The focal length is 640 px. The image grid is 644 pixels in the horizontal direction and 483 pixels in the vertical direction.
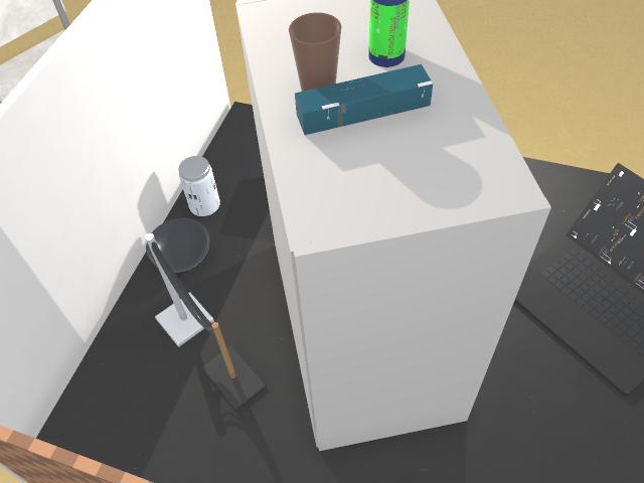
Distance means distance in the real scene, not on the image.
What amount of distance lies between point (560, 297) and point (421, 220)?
32.45 inches

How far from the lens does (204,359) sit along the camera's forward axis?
1.40m

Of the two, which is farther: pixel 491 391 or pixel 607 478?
pixel 491 391

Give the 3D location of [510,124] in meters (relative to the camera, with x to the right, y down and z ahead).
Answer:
(0.807, -0.502, 2.787)

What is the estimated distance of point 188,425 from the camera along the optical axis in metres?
1.31

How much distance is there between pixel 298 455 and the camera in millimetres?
1270

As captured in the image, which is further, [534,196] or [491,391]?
[491,391]

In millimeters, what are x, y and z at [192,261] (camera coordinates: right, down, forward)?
(-316, 48, 1552)

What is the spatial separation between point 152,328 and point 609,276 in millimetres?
1042

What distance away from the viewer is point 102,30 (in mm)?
1243

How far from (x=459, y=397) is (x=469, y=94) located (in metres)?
0.58

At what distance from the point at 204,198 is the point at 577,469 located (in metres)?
1.00

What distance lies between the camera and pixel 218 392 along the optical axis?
1353 millimetres

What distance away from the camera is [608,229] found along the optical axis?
1.47 metres

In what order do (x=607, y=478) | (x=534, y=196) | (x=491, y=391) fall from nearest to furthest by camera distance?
(x=534, y=196), (x=607, y=478), (x=491, y=391)

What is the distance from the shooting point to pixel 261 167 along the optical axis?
5.687 ft

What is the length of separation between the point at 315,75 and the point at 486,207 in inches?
11.00

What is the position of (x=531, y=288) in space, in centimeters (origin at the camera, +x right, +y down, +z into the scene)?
(47.1, 10.5, 146.5)

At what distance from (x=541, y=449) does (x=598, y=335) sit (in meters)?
0.29

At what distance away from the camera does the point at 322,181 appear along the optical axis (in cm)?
79.4

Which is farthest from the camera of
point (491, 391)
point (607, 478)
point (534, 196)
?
point (491, 391)

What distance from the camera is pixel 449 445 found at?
127.4cm
